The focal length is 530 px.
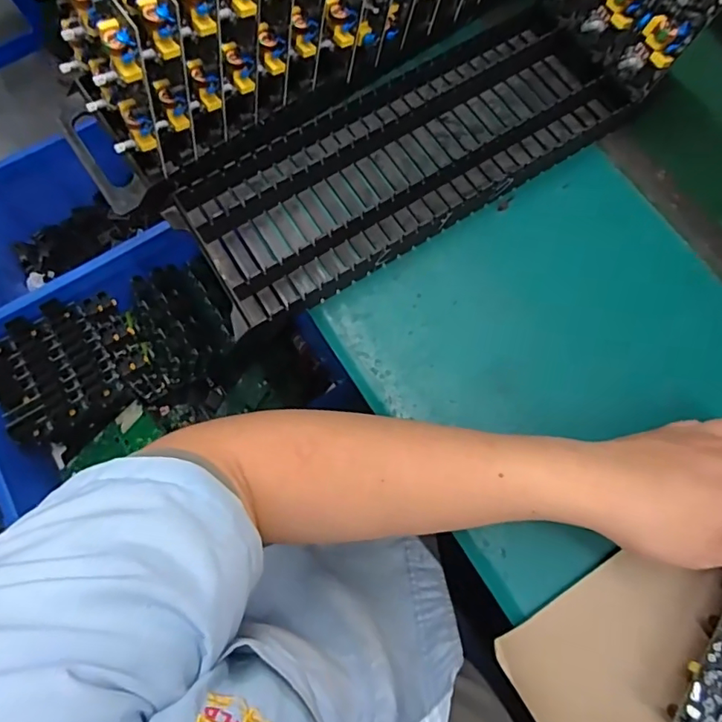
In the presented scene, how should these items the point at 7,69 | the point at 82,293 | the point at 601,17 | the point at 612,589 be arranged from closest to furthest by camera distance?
the point at 612,589, the point at 601,17, the point at 82,293, the point at 7,69

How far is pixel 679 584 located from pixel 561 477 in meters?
0.142

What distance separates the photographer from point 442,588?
0.458 m

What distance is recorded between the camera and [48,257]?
1.203 meters

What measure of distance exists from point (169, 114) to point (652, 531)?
0.438 meters

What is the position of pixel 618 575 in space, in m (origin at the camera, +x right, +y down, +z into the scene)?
(0.178, 0.149, 0.381)

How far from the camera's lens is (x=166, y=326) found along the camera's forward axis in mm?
879

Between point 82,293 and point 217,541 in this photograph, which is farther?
point 82,293

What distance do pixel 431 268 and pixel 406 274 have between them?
0.023 meters

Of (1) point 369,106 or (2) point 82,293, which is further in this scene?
(2) point 82,293

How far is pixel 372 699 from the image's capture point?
0.281 meters

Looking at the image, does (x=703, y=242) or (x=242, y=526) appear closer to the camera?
(x=242, y=526)

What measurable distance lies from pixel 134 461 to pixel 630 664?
1.161 feet

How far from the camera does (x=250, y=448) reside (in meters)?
0.333

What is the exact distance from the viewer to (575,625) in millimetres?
377

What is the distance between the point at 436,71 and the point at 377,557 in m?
0.452

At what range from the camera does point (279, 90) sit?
1.421ft

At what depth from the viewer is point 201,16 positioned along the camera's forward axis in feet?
1.113

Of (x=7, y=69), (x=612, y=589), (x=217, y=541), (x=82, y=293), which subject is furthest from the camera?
(x=7, y=69)

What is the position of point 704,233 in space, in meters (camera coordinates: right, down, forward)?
(0.292, -0.111, 0.460)

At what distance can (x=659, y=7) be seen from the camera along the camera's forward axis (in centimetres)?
40.9

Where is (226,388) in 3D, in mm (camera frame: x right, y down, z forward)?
(-256, 49, 981)

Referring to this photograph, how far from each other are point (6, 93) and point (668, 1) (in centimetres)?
149.4
